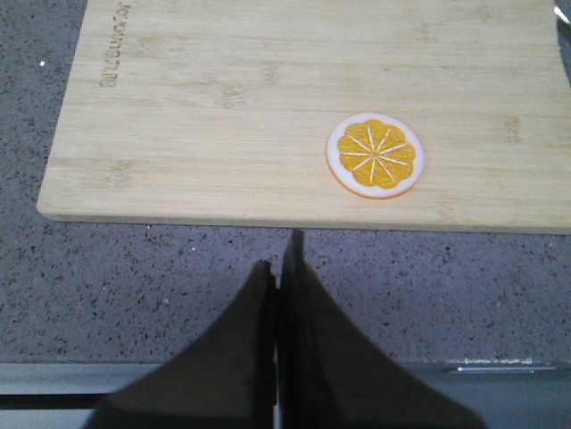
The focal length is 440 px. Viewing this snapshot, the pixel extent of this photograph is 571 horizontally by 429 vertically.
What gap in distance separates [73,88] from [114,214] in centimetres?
9.3

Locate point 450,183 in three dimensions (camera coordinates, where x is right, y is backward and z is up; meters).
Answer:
(0.097, -0.260, 0.006)

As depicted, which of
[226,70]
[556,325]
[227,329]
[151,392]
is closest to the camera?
[151,392]

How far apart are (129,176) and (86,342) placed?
9.4 centimetres

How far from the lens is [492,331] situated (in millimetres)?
242

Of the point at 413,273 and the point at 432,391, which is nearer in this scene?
the point at 432,391

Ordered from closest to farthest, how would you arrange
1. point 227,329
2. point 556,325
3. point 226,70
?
point 227,329, point 556,325, point 226,70

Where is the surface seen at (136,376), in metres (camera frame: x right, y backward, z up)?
(-0.079, -0.233, -0.096)

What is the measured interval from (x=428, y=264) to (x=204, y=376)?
0.698ft

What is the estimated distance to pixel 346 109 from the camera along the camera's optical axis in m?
0.279

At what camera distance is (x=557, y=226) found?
25.3 centimetres

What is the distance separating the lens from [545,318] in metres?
0.245

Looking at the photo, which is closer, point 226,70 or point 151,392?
point 151,392

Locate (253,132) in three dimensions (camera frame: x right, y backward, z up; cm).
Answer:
(-2.0, -27.1, 3.8)

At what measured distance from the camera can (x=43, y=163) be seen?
27.8 centimetres

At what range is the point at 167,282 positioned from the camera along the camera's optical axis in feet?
0.818

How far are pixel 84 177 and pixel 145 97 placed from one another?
0.207 ft

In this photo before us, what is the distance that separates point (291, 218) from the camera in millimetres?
250

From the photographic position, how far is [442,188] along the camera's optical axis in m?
0.258

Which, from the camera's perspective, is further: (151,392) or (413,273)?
(413,273)

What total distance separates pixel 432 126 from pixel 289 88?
0.094m

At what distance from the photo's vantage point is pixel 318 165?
26.3cm

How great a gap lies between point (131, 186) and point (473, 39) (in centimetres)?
24.5
